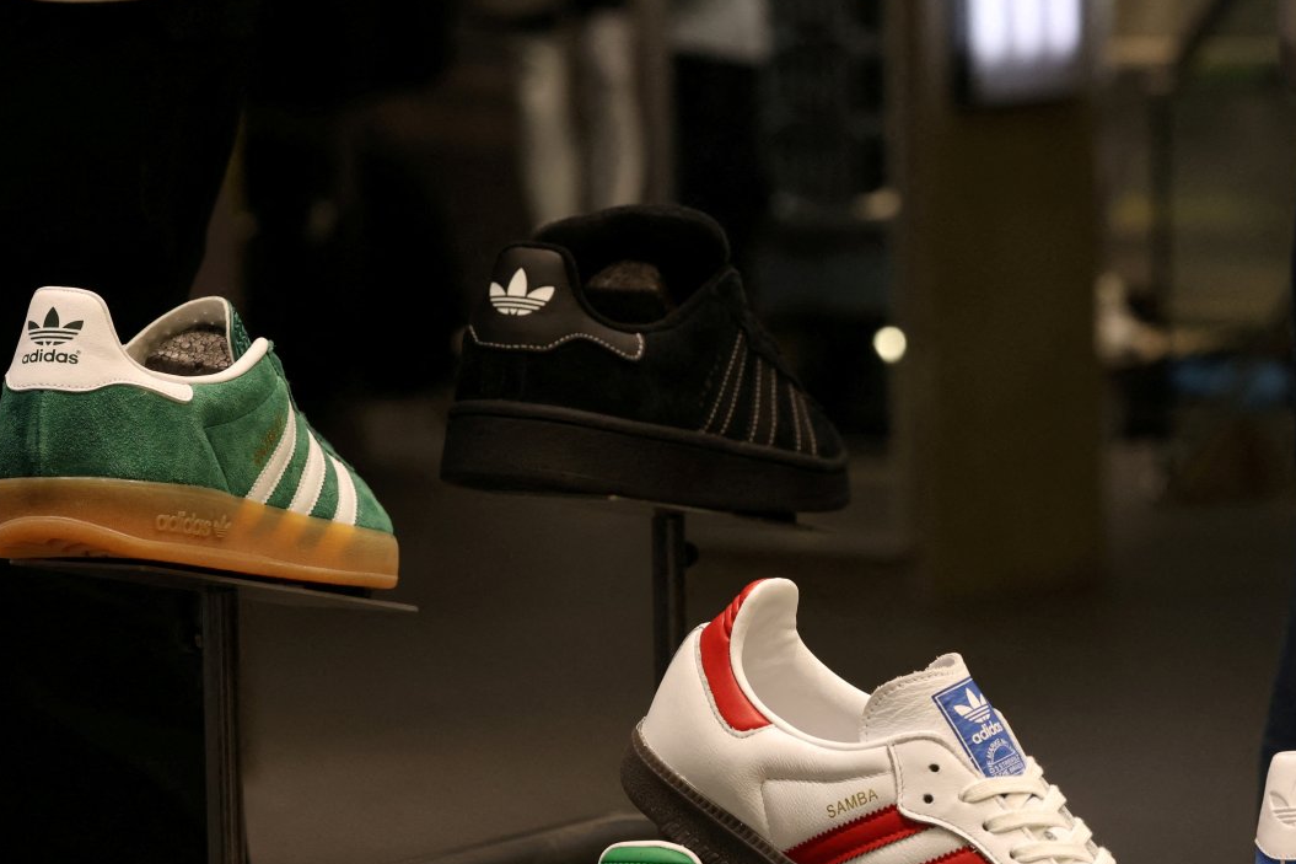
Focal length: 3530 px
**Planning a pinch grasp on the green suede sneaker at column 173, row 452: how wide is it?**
0.1 m

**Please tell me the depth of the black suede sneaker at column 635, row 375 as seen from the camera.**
1.7 m

